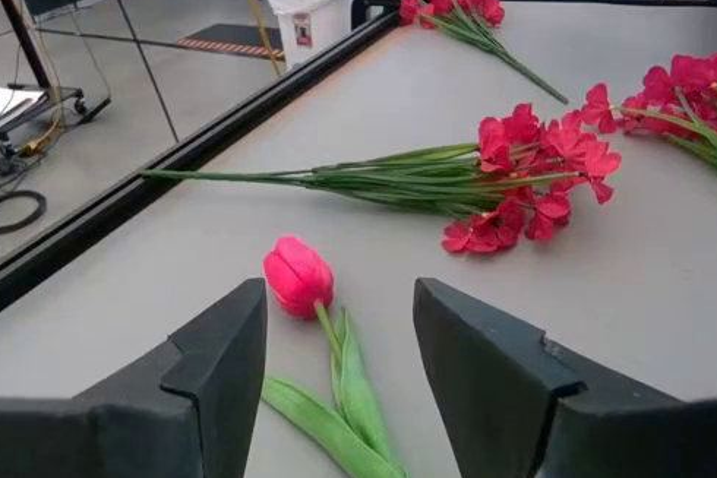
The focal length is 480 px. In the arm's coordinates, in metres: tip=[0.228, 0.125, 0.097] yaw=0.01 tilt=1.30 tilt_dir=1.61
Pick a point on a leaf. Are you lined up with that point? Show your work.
Leaf: pixel (360, 411)
Spot straight below the gripper: below the image
Gap right in the image ≈ 0.005 m
Gap up in the image ≈ 0.036 m
Image right, in the arm's axes = (cos(yaw), sin(yaw)) = (cos(0.01), sin(0.01)) = (1.000, 0.010)
Image up, in the arm's axes = (-sin(yaw), cos(yaw)) = (-0.010, 1.000)
Move = gap right · image right + gap up · image up = 0.005 · (1.000, 0.010) + 0.036 · (-0.010, 1.000) = (0.005, 0.036) m
Goal = tip + move = (0.228, 0.125) + (0.005, 0.036) = (0.233, 0.161) m
Length of the move = √(0.005² + 0.036²) = 0.036 m
Lined up (within 0.02 m)? 0.036 ≥ 0.02, so no
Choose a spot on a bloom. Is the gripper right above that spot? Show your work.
Bloom: pixel (299, 274)
Spot straight below the gripper: below the image
Gap right in the image ≈ -0.018 m
Gap up in the image ≈ 0.099 m
Image right, in the arm's axes = (cos(yaw), sin(yaw)) = (cos(0.01), sin(0.01)) = (1.000, 0.010)
Image up, in the arm's axes = (-sin(yaw), cos(yaw)) = (-0.010, 1.000)
Move = gap right · image right + gap up · image up = -0.018 · (1.000, 0.010) + 0.099 · (-0.010, 1.000) = (-0.019, 0.099) m
Goal = tip + move = (0.228, 0.125) + (-0.019, 0.099) = (0.209, 0.224) m
Length of the move = √((-0.019)² + 0.099²) = 0.101 m
Lined up (within 0.02 m)? 0.101 ≥ 0.02, so no
